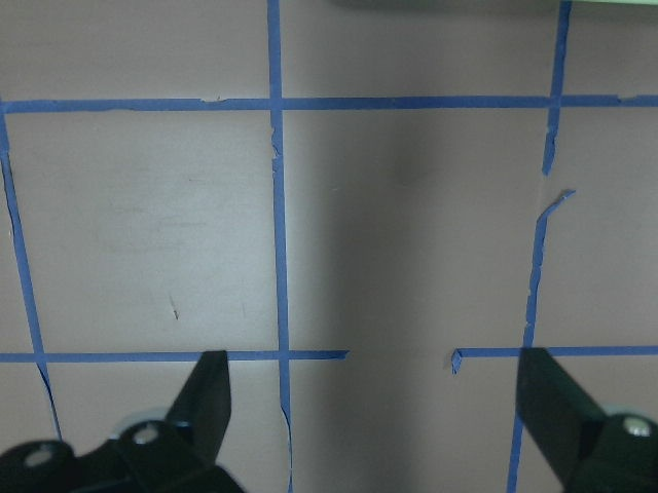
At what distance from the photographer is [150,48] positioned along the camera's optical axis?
39.9 centimetres

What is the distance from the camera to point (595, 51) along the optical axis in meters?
0.404

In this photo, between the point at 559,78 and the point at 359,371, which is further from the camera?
the point at 359,371

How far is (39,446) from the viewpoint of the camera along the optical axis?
9.5cm

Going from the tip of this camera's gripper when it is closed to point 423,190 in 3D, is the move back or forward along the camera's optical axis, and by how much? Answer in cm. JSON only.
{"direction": "forward", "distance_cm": 27.4}

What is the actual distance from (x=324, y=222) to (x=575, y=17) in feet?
0.889

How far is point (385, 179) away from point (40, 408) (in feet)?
1.365

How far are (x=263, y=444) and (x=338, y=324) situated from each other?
0.157 meters

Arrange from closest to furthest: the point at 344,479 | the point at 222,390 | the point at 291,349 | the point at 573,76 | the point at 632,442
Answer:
the point at 632,442
the point at 222,390
the point at 573,76
the point at 291,349
the point at 344,479

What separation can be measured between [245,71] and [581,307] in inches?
15.00

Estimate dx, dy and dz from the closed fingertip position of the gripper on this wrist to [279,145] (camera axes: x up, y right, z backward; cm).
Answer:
(12.6, -6.3, -26.2)

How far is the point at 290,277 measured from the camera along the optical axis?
45.4 centimetres

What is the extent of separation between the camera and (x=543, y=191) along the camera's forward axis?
43.5 cm

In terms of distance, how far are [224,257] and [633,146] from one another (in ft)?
1.250

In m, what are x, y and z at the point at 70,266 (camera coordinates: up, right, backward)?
(-0.020, -0.249, -0.447)

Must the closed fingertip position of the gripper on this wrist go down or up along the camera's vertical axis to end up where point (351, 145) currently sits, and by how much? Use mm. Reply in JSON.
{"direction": "up", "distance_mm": 126}

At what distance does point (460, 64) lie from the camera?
0.405m

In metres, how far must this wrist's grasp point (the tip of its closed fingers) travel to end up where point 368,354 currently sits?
0.326

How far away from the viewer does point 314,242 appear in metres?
0.445

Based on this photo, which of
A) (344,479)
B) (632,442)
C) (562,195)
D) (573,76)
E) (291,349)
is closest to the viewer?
(632,442)

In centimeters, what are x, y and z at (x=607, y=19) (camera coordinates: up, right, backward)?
(18.7, 22.3, -39.7)

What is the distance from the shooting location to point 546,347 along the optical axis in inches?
18.76

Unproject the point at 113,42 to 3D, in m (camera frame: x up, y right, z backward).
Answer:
(0.168, -0.186, -0.398)

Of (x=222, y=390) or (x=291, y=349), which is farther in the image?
(x=291, y=349)

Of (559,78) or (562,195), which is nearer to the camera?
(559,78)

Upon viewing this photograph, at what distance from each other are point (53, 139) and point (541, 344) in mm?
490

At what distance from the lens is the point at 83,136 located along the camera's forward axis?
416mm
